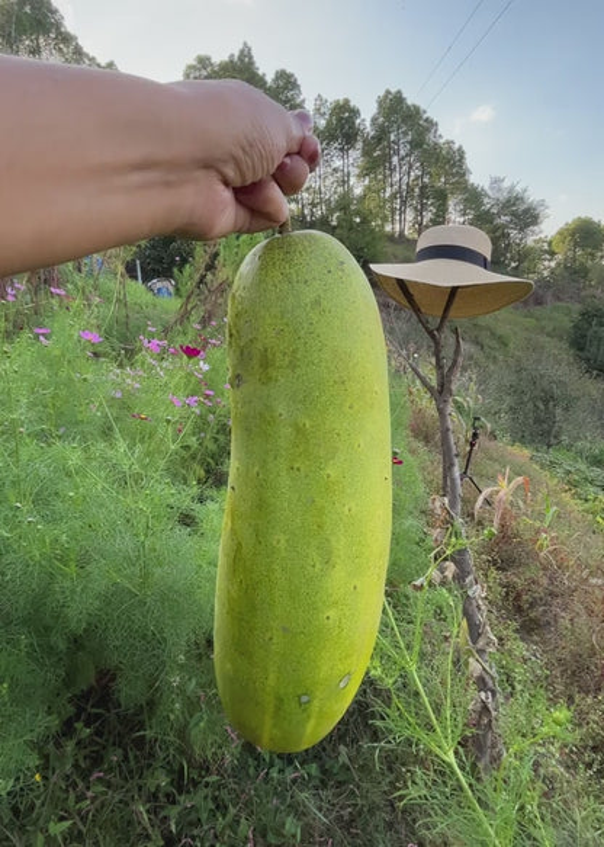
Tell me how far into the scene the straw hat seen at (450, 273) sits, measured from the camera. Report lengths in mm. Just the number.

1416

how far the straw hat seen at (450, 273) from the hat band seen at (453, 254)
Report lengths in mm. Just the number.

94

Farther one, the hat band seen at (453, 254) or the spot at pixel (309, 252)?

hat band seen at (453, 254)

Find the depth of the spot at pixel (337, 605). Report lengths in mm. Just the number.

607

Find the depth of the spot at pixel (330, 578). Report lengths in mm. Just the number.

601

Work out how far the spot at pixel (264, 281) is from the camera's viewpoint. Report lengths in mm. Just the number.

627

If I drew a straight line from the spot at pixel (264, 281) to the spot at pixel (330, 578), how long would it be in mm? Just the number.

267

